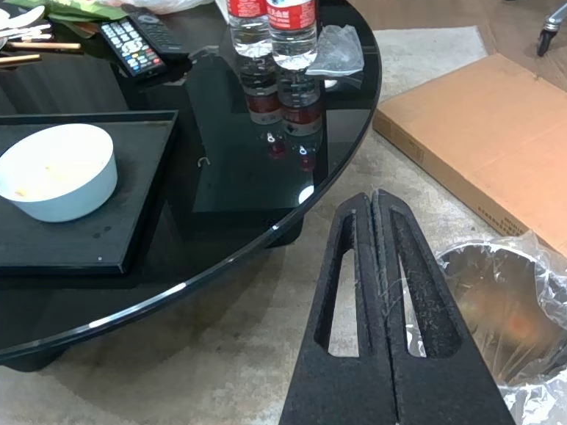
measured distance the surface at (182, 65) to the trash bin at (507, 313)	0.59 metres.
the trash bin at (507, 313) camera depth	0.62 metres.
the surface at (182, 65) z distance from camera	0.73 metres.
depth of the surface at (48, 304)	0.45 metres.
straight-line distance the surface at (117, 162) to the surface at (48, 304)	0.19 metres.
